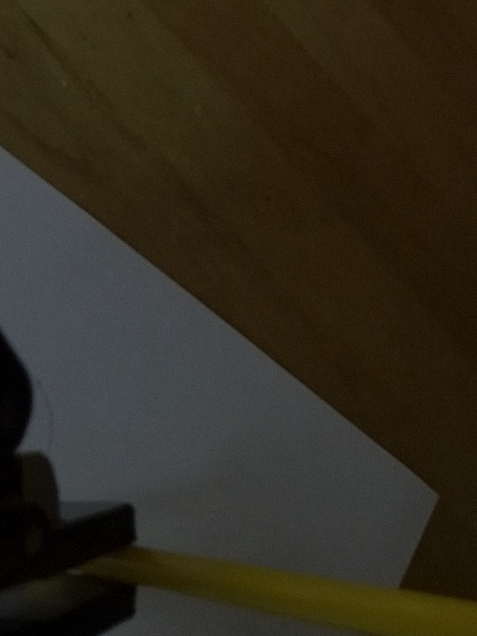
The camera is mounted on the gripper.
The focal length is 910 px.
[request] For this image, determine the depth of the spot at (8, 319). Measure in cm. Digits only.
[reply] 21.6
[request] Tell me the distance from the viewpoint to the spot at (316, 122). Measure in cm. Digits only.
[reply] 27.7
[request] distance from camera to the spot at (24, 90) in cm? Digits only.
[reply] 23.6
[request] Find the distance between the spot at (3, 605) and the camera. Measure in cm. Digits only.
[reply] 13.7
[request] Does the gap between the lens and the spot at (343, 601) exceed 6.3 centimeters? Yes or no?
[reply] Yes.
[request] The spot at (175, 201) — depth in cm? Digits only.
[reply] 24.7
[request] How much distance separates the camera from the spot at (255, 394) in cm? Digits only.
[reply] 24.1
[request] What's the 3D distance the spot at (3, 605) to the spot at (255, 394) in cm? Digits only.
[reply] 11.4
